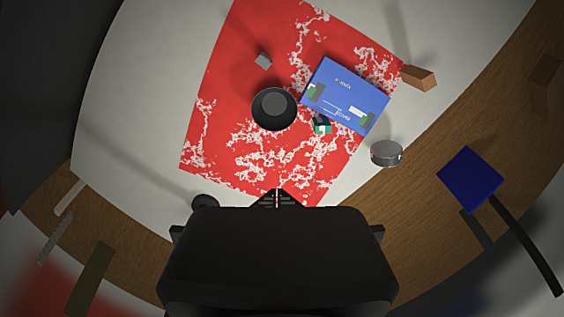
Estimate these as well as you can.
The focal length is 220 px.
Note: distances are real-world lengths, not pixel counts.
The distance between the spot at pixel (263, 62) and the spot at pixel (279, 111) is 14.1 cm.
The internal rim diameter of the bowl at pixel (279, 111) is 9.6 cm.
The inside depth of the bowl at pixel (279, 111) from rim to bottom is 4.5 cm.
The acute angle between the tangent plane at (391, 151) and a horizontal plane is 89 deg.
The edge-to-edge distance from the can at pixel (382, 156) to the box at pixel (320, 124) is 12.6 cm.
